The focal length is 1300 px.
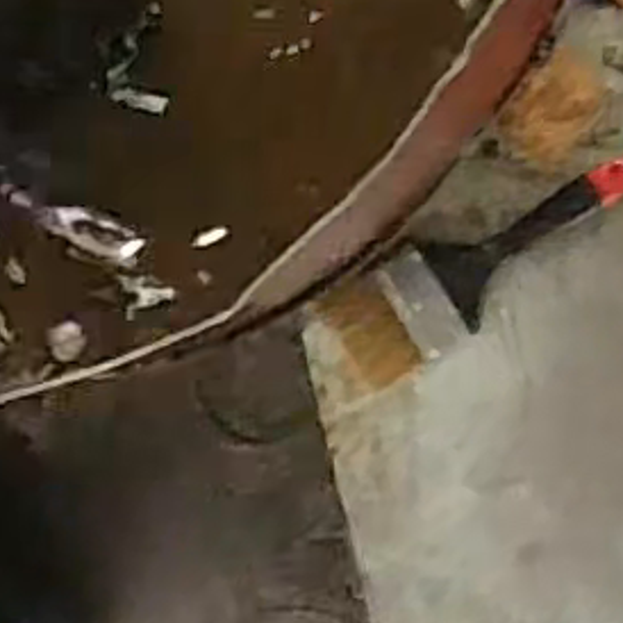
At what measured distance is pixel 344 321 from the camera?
0.791 m

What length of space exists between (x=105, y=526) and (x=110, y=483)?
0.093 ft

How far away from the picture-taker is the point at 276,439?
832mm

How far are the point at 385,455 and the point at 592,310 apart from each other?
0.510 ft

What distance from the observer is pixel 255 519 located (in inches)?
33.16

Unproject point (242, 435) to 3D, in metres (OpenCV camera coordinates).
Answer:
(-0.043, 0.078, 0.836)

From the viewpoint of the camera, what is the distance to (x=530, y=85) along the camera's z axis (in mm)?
590

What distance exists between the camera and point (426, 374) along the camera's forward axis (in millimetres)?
786

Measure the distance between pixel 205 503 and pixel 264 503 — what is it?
0.124 ft

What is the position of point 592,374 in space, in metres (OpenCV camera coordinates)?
(0.173, 0.039, 0.787)

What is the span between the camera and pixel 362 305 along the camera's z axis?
0.787 m

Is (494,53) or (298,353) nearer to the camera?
(494,53)

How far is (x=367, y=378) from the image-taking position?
794mm

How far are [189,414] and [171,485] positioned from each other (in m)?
0.047

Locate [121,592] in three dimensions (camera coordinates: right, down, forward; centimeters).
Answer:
(-11.9, 17.8, 85.2)

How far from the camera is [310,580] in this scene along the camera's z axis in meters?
0.839

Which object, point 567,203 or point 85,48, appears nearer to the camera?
point 85,48

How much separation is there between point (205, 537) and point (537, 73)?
401 millimetres

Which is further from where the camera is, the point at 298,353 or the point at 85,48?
the point at 298,353

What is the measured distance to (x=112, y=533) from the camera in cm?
84.9

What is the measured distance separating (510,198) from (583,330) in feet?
0.310
